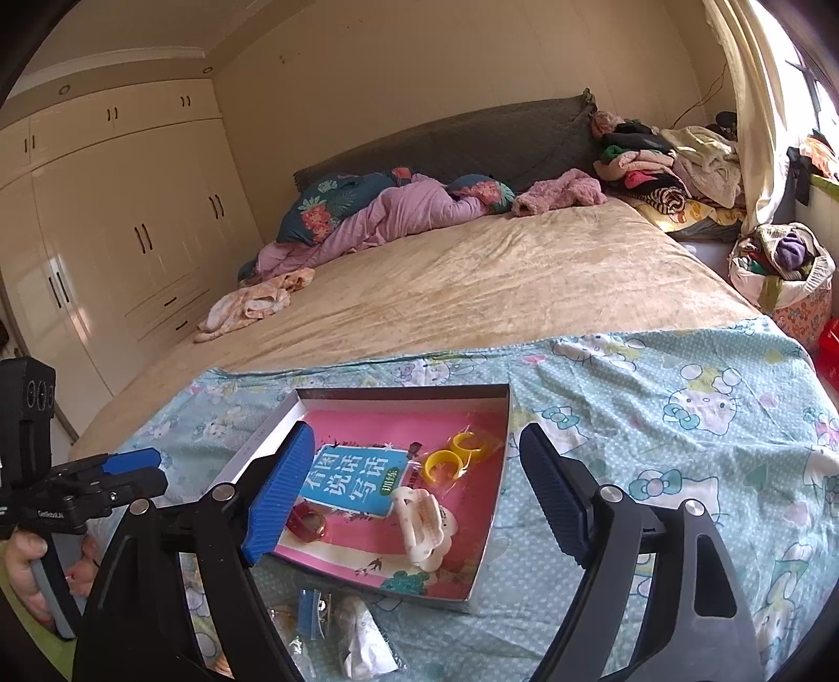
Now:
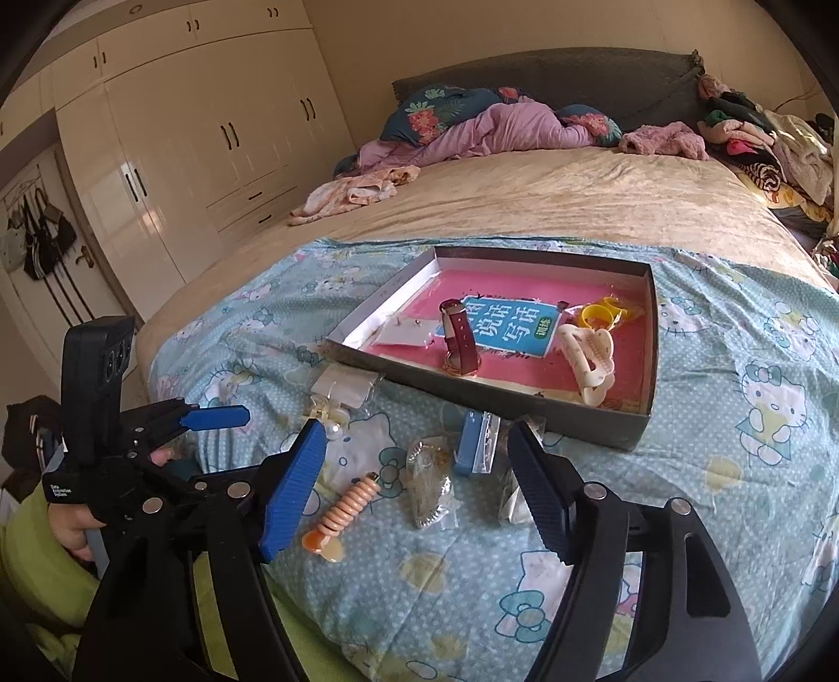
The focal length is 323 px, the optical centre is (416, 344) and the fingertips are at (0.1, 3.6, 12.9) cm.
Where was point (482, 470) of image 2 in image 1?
[320, 637]
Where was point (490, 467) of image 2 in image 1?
[327, 634]
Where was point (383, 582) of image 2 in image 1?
out of view
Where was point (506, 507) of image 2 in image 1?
[344, 666]
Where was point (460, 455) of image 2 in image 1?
[299, 626]
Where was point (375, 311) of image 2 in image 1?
[240, 471]
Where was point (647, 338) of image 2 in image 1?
[498, 483]
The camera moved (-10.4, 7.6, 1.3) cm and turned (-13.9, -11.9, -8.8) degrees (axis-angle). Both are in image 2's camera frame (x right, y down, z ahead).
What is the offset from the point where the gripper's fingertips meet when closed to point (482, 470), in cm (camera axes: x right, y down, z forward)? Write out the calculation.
Match in image 1: (320, 637)
Lens distortion: too large to triangulate
Estimated depth ≈ 20.0 cm
Right of the camera ≈ 4.4 cm
Down from the camera ≈ 8.4 cm
Offset = (right, down, depth) - fingertips = (4.4, 8.4, 20.0) - (0.1, 3.6, 12.9) = (4.3, 4.8, 7.1) cm
Between the fingers? no
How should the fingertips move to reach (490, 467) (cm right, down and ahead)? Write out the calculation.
Match in image 1: (327, 634)
Lens distortion: too large to triangulate
Estimated depth ≈ 20.1 cm
Right of the camera ≈ 4.9 cm
Down from the camera ≈ 8.2 cm
Offset = (right, down, depth) - fingertips = (4.9, 8.2, 20.1) - (0.1, 3.6, 12.9) = (4.8, 4.6, 7.2) cm
Between the fingers? no
